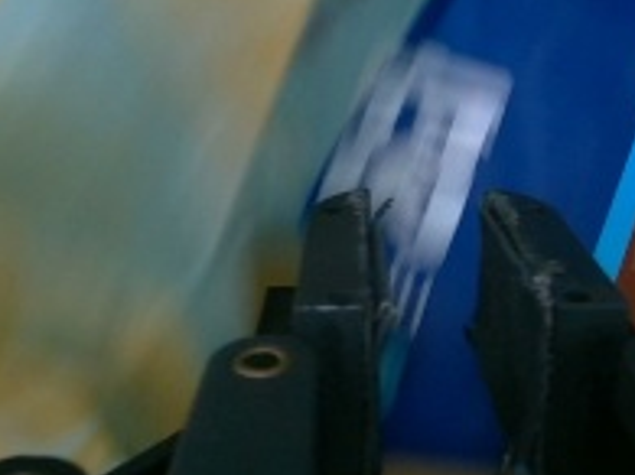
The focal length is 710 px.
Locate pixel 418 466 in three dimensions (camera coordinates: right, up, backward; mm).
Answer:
(18, -41, -129)

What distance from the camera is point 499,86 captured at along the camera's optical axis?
0.447 feet

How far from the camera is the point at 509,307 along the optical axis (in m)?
0.087

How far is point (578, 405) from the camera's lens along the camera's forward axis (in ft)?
0.247

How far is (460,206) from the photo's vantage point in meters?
0.133

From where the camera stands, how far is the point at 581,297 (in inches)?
2.96

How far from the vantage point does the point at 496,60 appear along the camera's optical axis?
13.8cm

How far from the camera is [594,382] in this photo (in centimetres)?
7.4

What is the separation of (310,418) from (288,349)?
0.011 meters

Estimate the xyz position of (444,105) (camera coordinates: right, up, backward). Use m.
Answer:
(0.025, 0.026, -0.138)

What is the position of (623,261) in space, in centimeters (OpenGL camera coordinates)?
(5.6, -0.4, -12.5)

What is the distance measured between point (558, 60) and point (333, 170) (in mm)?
50

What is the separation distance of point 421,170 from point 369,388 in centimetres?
6.8

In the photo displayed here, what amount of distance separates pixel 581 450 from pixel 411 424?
0.055 meters

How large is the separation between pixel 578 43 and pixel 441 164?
0.036 m

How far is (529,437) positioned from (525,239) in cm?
2.4

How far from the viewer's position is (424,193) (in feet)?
0.443

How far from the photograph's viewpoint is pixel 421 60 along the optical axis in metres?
0.143
